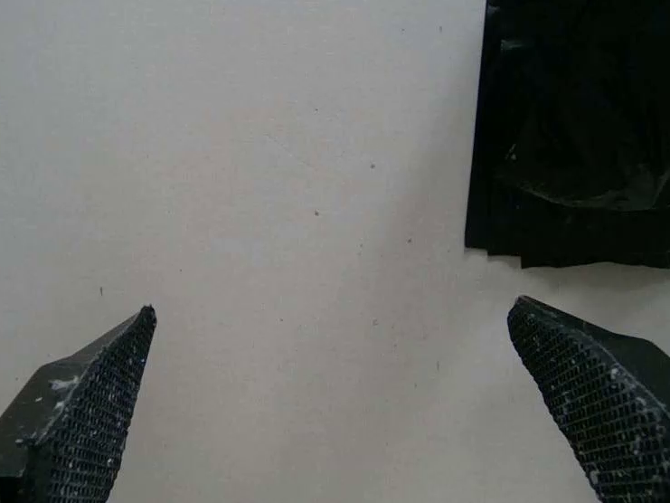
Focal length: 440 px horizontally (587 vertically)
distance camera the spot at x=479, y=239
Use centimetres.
51.3 centimetres
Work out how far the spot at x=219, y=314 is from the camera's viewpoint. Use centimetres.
52.2 centimetres
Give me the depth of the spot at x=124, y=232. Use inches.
19.9 inches
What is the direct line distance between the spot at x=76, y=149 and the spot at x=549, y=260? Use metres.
0.548 metres
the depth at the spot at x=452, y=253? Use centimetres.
51.8 centimetres
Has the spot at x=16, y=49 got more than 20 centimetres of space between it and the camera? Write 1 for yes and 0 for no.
1
